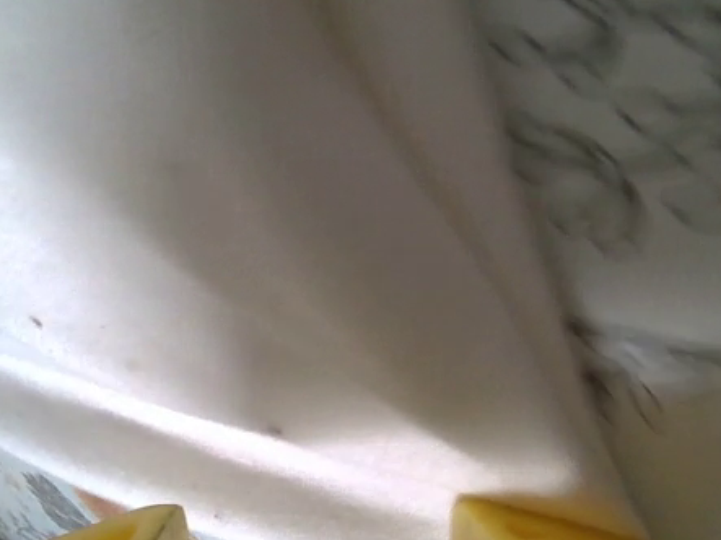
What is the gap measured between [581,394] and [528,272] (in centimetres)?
1.7

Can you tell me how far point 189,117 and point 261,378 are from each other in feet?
0.140

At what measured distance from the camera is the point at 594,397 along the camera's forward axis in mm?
72

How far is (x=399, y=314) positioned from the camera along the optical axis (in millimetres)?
76

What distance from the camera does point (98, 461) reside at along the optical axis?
167 mm

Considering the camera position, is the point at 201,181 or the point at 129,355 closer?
the point at 201,181

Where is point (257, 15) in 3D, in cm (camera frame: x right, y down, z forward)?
(-1.0, -2.5, 6.2)

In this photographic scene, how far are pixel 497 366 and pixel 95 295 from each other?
74 millimetres

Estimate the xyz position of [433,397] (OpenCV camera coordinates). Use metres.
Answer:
(0.009, 0.016, 0.080)

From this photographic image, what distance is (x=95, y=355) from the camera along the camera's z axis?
0.402 ft

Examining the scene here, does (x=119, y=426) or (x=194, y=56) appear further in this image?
(x=119, y=426)

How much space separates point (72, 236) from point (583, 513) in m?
0.087

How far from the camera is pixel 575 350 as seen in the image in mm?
69

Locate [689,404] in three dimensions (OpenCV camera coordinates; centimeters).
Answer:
(3.3, 1.4, 6.6)

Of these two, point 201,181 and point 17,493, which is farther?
point 17,493

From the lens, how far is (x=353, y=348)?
82 millimetres

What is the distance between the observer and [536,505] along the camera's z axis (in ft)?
0.271

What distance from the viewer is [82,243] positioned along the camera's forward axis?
0.103 m

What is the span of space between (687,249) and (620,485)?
35 mm

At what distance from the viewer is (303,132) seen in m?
0.068

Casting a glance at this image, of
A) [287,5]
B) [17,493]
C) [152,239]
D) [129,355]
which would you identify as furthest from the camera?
[17,493]

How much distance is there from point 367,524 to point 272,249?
5.7cm

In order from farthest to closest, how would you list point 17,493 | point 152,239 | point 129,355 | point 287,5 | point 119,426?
point 17,493
point 119,426
point 129,355
point 152,239
point 287,5
